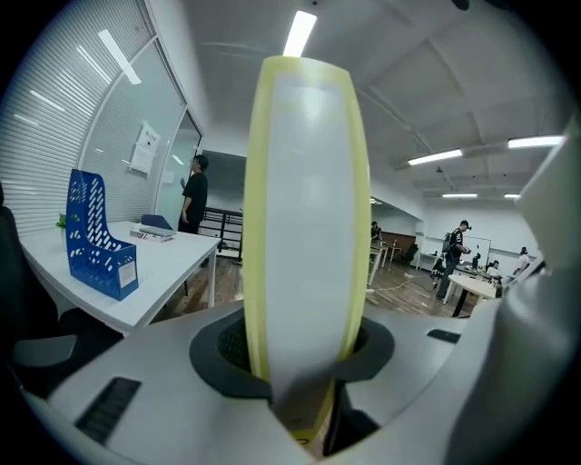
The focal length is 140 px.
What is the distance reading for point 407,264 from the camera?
4738 millimetres

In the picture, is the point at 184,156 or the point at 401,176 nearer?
the point at 184,156

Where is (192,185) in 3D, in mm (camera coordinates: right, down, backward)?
(-1273, -600, -1558)

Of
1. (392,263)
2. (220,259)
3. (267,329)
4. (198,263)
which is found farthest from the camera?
(392,263)

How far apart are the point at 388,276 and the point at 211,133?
5504 mm

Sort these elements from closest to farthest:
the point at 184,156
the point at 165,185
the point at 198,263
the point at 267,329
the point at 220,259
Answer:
1. the point at 267,329
2. the point at 198,263
3. the point at 165,185
4. the point at 184,156
5. the point at 220,259

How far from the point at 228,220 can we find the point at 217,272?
1.593m

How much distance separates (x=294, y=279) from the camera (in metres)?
0.057

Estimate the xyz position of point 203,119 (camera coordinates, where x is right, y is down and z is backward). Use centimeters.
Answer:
(-151.4, -198.8, -180.3)

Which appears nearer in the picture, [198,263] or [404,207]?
[198,263]

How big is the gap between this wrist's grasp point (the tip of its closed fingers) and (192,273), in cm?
218.6

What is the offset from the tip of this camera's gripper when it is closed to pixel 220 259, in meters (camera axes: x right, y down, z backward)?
(-1.351, 0.505, -2.381)

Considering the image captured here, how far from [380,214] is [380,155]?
2.526 m

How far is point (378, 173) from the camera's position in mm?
3482

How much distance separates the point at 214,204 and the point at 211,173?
94.6 cm

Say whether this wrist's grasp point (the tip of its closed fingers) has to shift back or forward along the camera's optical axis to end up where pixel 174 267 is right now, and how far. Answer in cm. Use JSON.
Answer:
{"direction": "forward", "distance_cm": 32.1}

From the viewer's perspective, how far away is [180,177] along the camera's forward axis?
184.3 centimetres

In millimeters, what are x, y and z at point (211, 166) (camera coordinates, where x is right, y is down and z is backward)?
(-2312, -1913, -3546)

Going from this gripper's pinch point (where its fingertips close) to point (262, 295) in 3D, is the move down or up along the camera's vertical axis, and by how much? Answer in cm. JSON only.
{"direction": "up", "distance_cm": 2.5}

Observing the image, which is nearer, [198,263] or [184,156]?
[198,263]

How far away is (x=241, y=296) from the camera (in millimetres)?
1497

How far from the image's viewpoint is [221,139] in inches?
91.86

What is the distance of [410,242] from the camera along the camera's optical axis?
15.263 ft

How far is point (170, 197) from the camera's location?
5.515ft

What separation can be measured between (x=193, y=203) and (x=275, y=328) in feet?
6.766

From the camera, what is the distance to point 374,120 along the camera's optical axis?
231.5 centimetres

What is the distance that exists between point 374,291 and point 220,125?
14.723 ft
